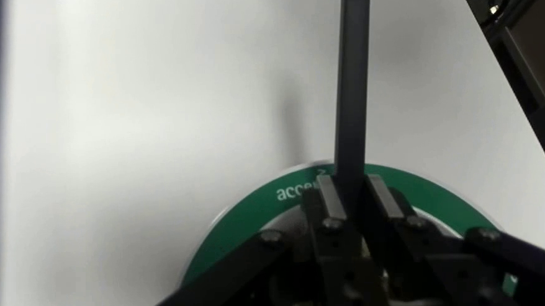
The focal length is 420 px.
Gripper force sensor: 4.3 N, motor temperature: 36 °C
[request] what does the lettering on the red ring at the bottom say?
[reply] The ring is green, not red, and only "acce" is readable before the rest gets hidden.
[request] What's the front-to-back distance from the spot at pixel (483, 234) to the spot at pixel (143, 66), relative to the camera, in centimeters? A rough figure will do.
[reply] The spot at pixel (143, 66) sits 15 centimetres further back.
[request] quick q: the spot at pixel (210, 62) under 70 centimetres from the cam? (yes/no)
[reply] Yes.
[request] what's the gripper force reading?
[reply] The gripper force reads 4.3 N.
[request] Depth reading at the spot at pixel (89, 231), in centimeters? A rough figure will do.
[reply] I'd estimate 23 centimetres.
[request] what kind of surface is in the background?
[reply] It's a smooth, plain white or pale grey surface.
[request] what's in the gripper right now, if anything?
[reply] It looks to be holding a long, thin, dark strip, like a flat handle.
